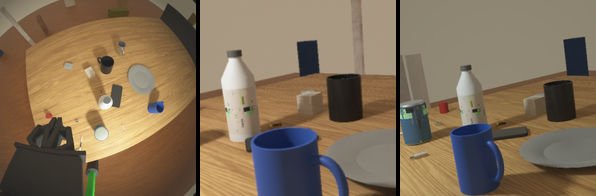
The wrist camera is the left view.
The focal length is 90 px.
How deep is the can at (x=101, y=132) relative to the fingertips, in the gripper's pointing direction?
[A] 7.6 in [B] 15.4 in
A
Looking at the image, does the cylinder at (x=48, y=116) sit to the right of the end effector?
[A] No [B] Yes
A
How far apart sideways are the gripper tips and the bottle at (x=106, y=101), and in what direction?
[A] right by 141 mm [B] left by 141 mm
A
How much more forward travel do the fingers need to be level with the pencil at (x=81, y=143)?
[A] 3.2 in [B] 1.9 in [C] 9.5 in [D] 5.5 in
C
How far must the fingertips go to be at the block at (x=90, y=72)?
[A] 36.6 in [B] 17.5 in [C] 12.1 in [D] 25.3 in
B
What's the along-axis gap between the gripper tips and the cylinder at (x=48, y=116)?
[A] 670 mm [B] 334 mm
B
